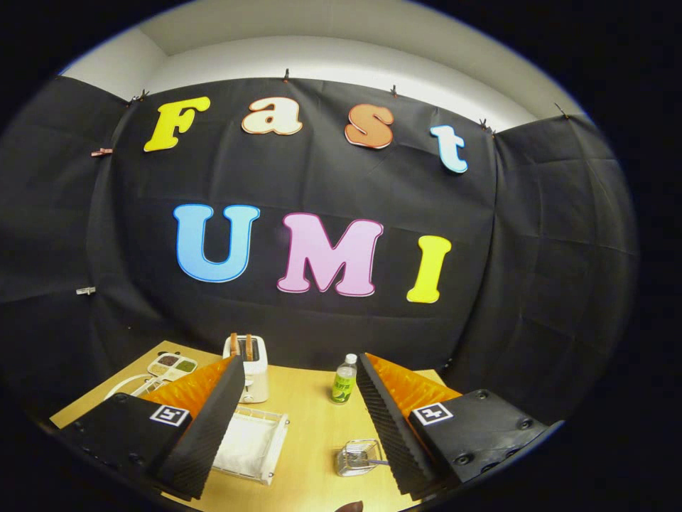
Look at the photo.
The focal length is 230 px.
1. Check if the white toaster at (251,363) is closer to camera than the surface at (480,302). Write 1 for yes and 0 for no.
1
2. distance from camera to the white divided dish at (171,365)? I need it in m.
Maybe 0.567 meters.
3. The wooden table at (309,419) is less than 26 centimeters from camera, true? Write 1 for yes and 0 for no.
0
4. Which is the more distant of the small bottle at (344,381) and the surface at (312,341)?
Probably the surface at (312,341).
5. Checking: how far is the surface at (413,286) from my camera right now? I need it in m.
Approximately 0.889 meters.
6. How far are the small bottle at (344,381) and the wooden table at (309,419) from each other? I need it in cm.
roughly 16.6 centimeters
